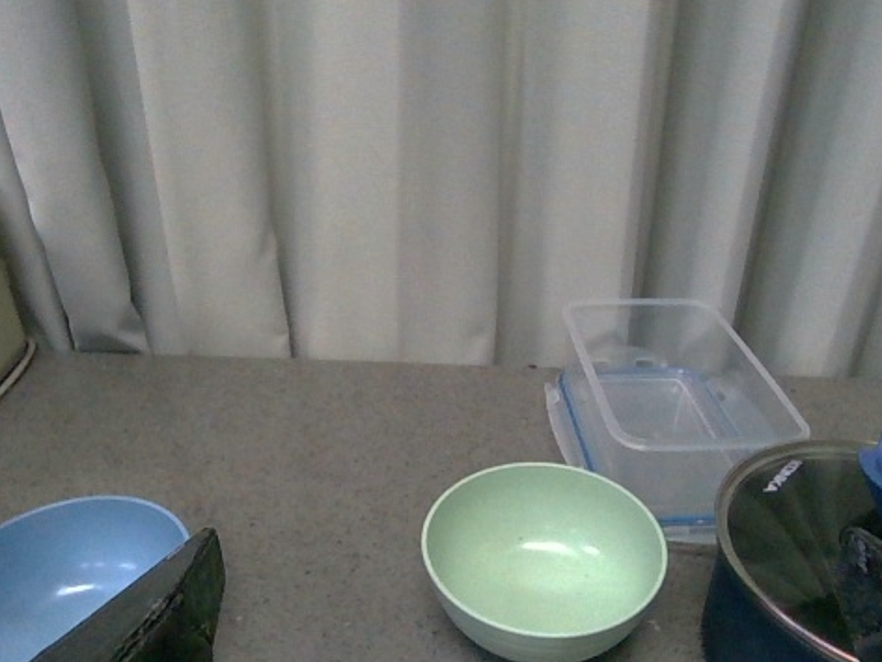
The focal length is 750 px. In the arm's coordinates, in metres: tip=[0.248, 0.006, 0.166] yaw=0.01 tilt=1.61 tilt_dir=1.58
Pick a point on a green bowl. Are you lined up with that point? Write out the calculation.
Green bowl: at (547, 558)
Spot straight below the gripper: below the image
Gap right in the image ~ 0.046 m
Gap up in the image ~ 0.287 m
Image right, in the arm's axes = (cos(yaw), sin(yaw)) = (cos(0.01), sin(0.01)) = (1.000, 0.010)
Image up, in the arm's axes = (-sin(yaw), cos(yaw)) = (-0.010, 1.000)
Move = gap right * image right + gap up * image up = 0.046 * (1.000, 0.010) + 0.287 * (-0.010, 1.000) = (0.043, 0.287) m
Target = tip + move = (0.248, 0.006) + (0.043, 0.287) = (0.291, 0.293) m
Distance to move = sqrt(0.043**2 + 0.287**2) = 0.290 m
Lined up (within 0.02 m)? 0.290 >= 0.02, so no
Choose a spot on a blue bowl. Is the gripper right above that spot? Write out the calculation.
Blue bowl: at (15, 590)
Spot straight below the gripper: below the image
Gap right in the image ~ -0.270 m
Gap up in the image ~ 0.246 m
Image right, in the arm's axes = (cos(yaw), sin(yaw)) = (cos(0.01), sin(0.01)) = (1.000, 0.010)
Image up, in the arm's axes = (-sin(yaw), cos(yaw)) = (-0.010, 1.000)
Move = gap right * image right + gap up * image up = -0.270 * (1.000, 0.010) + 0.246 * (-0.010, 1.000) = (-0.272, 0.243) m
Target = tip + move = (0.248, 0.006) + (-0.272, 0.243) = (-0.024, 0.249) m
Distance to move = sqrt((-0.272)**2 + 0.243**2) = 0.365 m
Lined up (within 0.02 m)? 0.365 >= 0.02, so no
